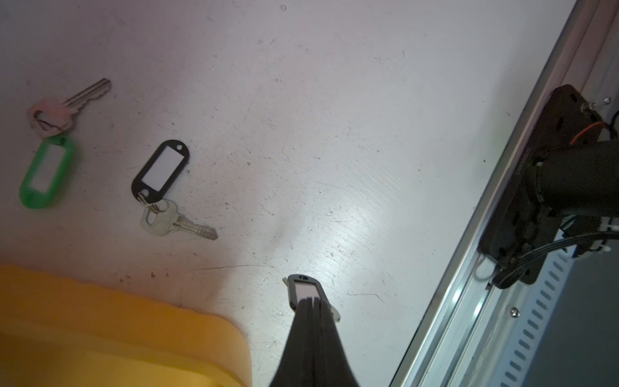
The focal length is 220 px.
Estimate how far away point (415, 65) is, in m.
0.20
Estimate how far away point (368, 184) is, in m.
0.19
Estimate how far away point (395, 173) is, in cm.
20.0
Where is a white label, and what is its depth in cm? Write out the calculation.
Location: (168, 160)
Edge pixels: (149, 186), (175, 151)
Apparent span = sqrt((175 - 149)**2 + (186 - 151)**2) = 44 px
Physical span ~ 3.0 cm
Depth = focal length * physical span / apparent span = 220 * 3.0 / 44 = 15.0 cm
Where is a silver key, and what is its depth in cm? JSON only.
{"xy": [168, 221], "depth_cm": 15.9}
